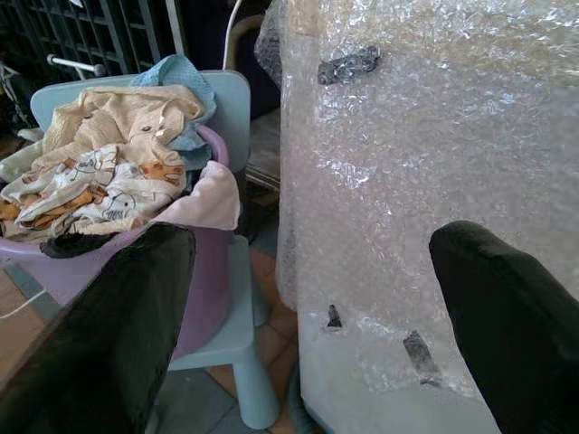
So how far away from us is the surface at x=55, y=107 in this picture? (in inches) about 23.8 inches
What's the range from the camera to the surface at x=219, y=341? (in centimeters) about 65.8 centimeters
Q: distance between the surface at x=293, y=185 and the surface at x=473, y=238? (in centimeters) about 29.4 centimeters
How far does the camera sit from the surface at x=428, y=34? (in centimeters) about 22.6 centimeters
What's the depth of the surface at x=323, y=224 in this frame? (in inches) about 13.7 inches
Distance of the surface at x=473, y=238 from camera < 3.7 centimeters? no
